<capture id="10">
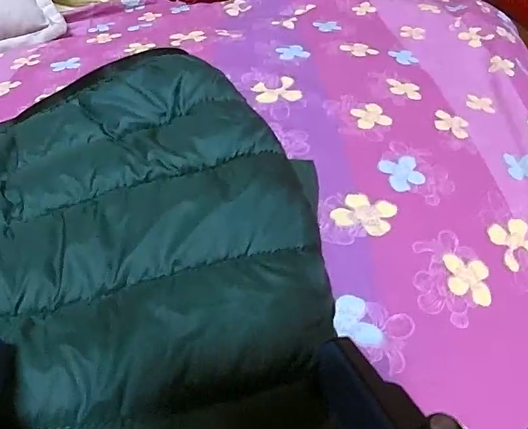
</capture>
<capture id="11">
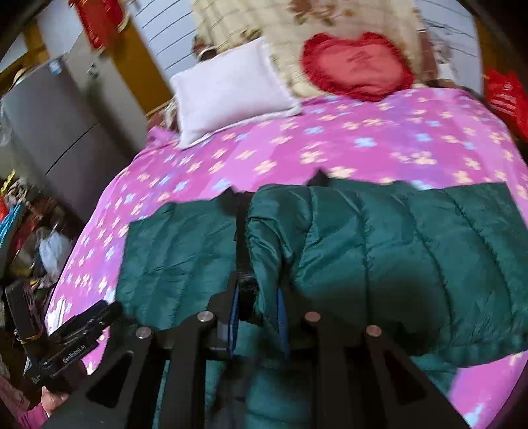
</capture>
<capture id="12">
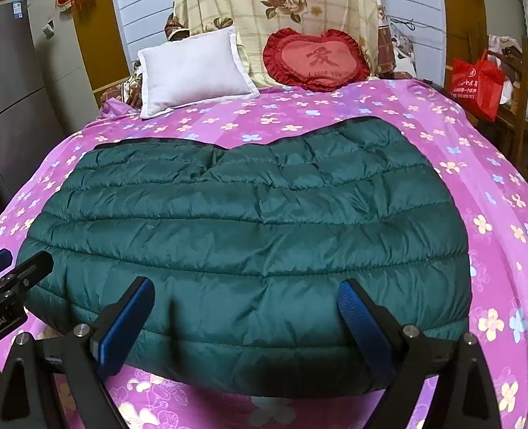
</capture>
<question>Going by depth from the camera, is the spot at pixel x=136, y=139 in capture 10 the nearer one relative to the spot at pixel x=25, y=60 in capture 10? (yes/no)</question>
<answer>Yes.</answer>
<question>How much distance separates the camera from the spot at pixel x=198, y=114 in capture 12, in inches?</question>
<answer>25.4</answer>
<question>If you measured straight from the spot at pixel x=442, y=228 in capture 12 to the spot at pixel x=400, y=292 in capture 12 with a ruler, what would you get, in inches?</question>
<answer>2.5</answer>
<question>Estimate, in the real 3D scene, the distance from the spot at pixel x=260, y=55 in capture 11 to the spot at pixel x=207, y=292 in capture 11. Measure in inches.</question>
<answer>30.6</answer>
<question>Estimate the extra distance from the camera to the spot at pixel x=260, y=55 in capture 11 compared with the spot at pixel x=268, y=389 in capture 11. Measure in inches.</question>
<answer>16.2</answer>
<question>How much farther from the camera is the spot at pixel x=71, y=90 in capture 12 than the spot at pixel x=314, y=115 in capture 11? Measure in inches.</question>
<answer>23.9</answer>
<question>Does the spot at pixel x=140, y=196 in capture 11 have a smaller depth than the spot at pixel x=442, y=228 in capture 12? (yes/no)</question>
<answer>No.</answer>
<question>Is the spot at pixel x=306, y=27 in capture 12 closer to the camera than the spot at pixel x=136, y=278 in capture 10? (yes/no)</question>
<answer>No.</answer>
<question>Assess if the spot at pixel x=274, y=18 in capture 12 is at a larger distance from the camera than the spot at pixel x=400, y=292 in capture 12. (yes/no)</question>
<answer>Yes.</answer>
